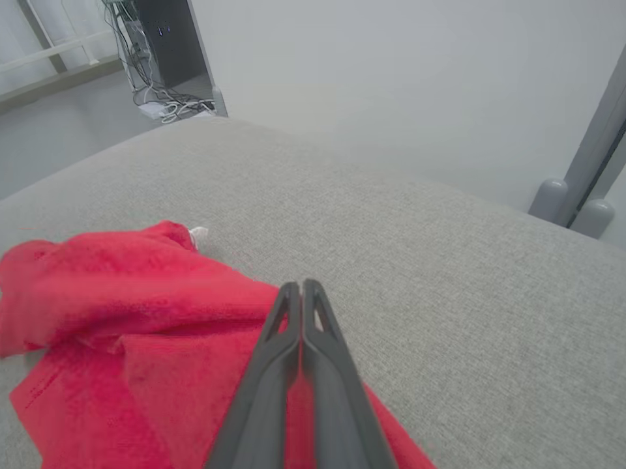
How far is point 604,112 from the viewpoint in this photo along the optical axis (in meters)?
0.44

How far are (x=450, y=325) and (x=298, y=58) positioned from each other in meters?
0.74

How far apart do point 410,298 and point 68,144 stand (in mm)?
2531

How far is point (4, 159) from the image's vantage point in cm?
189.4

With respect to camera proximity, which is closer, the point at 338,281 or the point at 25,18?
the point at 338,281

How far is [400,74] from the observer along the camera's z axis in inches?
24.16

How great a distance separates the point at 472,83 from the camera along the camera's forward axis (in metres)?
0.54

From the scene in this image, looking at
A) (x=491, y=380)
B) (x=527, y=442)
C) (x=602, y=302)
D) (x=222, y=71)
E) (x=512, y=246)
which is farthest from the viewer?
(x=222, y=71)

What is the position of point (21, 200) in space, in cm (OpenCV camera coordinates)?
(-36.7, -4.3, 38.1)

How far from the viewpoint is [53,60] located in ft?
7.65

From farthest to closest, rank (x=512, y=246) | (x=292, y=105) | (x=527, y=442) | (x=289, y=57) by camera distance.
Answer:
(x=292, y=105), (x=289, y=57), (x=512, y=246), (x=527, y=442)

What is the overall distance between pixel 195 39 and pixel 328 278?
229.8 cm

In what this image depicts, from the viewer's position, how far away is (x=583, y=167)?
488mm

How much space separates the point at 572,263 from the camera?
0.23 meters

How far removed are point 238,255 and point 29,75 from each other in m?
3.08

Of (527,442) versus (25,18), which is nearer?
(527,442)

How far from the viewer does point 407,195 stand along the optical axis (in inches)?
12.21

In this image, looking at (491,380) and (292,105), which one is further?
(292,105)

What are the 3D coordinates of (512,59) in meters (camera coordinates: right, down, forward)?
(0.283, -0.248, 0.483)

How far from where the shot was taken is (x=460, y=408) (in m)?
0.15

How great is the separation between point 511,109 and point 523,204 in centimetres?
16.2

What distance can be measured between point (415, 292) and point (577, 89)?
17.15 inches

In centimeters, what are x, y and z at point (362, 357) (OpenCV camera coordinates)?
(2.7, 6.9, 17.7)
